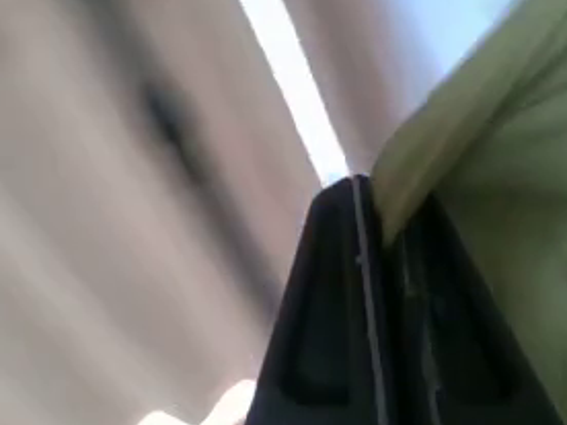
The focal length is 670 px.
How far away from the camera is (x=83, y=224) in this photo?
2.609 feet

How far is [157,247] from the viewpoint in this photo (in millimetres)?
831

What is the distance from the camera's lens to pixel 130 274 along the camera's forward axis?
0.858 m

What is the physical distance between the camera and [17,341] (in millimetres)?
897

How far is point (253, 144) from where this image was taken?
0.765 m

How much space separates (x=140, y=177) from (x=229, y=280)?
206mm

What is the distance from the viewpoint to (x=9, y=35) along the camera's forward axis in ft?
2.071

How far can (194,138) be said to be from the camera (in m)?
0.749

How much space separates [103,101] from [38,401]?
51.5 cm

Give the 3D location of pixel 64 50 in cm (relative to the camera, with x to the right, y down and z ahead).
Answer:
(-20.9, -15.6, 65.6)

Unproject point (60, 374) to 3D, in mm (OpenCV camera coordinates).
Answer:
(-315, 231, 955)

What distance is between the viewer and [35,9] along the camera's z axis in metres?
0.628

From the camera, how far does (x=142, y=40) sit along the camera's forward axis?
0.670 m

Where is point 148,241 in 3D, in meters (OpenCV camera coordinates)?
(-0.162, 0.035, 0.820)
